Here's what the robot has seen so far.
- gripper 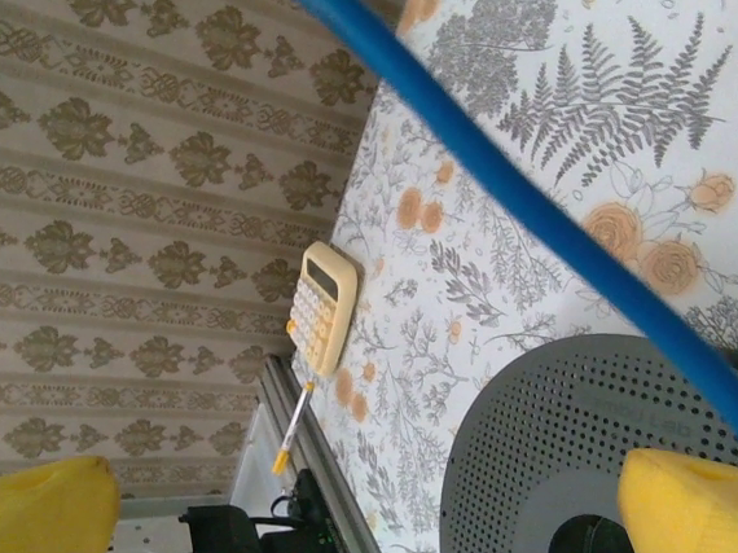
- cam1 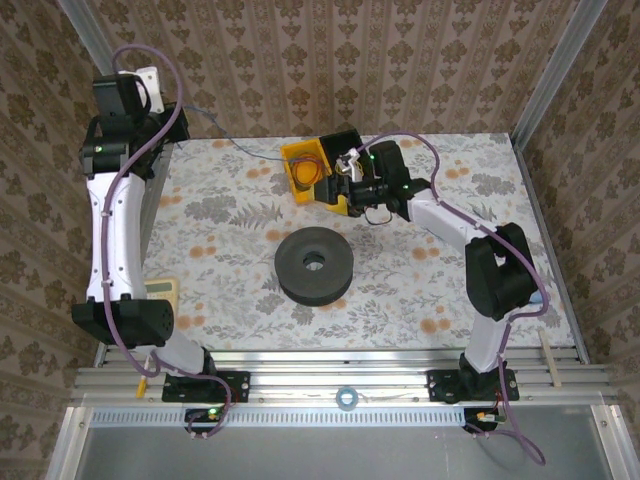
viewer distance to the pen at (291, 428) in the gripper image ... 62.0 centimeters
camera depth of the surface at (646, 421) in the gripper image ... 18.5 centimeters
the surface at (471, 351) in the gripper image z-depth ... 37.4 centimeters
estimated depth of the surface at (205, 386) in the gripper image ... 74.9 centimeters
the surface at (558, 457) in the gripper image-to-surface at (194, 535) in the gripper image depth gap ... 21.5 centimeters
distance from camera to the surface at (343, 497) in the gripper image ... 50.2 centimeters
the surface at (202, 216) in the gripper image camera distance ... 64.4 centimeters
